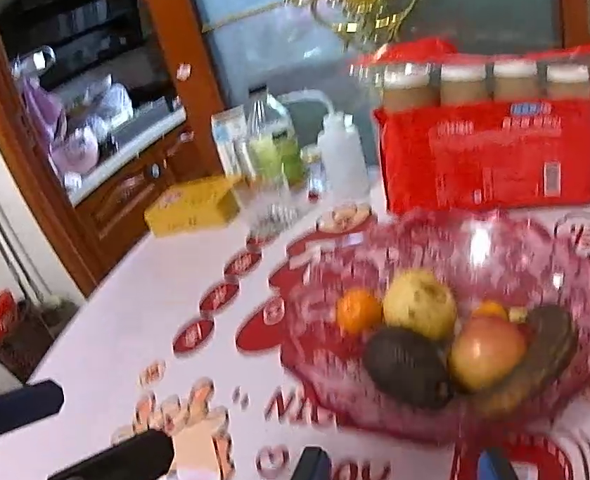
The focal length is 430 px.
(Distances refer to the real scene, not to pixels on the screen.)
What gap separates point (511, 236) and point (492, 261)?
0.108 feet

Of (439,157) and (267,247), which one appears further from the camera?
(267,247)

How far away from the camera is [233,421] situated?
1.238 feet

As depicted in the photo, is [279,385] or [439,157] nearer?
[279,385]

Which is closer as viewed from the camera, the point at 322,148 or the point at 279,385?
the point at 279,385

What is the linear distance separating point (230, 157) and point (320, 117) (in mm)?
200

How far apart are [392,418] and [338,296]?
15.4 cm

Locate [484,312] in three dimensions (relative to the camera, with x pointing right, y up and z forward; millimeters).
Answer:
(147, -53, 308)

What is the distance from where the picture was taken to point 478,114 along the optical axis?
46.1 cm

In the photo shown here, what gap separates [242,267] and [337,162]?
8.16 inches

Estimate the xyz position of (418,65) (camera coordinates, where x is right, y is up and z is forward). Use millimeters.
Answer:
(133, 219, 479)

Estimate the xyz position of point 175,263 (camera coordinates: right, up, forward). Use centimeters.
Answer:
(-19.4, -3.0, 67.7)

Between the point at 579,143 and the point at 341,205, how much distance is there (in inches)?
13.87

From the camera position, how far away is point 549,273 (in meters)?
0.34

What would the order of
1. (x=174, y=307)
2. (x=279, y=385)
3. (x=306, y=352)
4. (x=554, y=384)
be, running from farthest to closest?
(x=174, y=307), (x=279, y=385), (x=306, y=352), (x=554, y=384)

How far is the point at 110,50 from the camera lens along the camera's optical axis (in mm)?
2072

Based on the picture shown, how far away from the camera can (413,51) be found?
19.18 inches

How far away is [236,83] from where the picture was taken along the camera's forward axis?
79.1cm

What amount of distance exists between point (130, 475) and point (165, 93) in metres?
2.20

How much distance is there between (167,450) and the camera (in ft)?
0.46

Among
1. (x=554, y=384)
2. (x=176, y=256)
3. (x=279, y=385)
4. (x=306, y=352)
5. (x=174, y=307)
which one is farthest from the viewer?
(x=176, y=256)

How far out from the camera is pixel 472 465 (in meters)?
0.26

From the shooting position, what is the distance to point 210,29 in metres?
0.74
